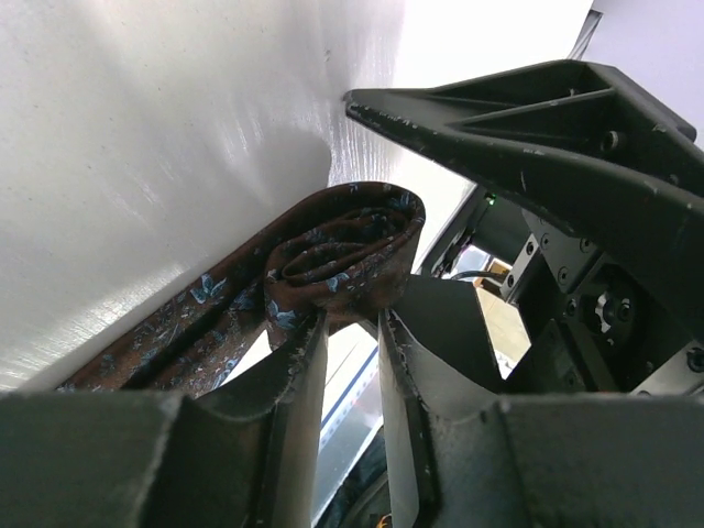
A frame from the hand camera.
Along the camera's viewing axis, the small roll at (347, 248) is 0.134 meters out.
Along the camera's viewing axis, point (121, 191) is 0.086 meters out.
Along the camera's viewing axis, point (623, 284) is 0.135 meters out.
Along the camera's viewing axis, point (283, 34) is 0.101 meters out.
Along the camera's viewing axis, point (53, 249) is 0.080 meters out.
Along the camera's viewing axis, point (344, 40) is 0.122 meters out.
